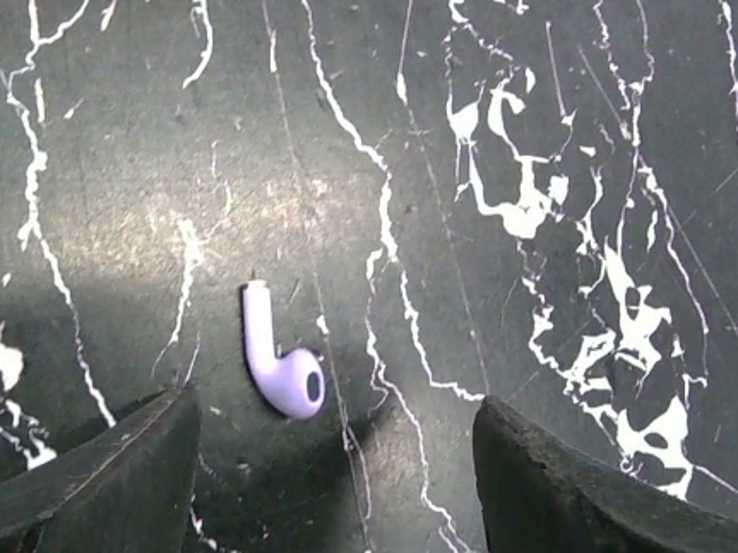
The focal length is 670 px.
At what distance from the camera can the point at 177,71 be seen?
0.15m

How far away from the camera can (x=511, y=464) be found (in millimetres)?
112

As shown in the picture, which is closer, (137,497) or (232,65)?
(137,497)

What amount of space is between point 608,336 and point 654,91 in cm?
7.5

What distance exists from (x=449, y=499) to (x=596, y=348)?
0.06 m

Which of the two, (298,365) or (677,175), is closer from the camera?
(298,365)

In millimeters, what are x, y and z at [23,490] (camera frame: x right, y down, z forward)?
(-47, 29, 86)

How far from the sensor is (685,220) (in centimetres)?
21.0

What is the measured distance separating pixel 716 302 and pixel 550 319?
64 mm

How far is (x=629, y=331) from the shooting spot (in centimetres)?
20.0

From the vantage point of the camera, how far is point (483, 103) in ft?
0.60

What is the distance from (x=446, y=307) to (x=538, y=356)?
0.03 meters

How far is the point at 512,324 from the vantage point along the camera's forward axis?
0.602ft

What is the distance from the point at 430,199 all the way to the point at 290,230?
3.9cm

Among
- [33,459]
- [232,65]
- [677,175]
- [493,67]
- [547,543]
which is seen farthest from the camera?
[677,175]

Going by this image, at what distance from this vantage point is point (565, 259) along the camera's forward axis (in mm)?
191

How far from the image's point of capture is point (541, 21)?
192mm

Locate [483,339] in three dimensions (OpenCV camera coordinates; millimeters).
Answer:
(30, 17, 180)

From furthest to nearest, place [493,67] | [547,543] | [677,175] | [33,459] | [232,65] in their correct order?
[677,175] → [493,67] → [232,65] → [33,459] → [547,543]

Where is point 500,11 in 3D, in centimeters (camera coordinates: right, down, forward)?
(3.5, -7.1, 18.6)

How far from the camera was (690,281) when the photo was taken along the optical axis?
0.21m

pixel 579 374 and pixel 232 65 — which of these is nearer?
pixel 232 65
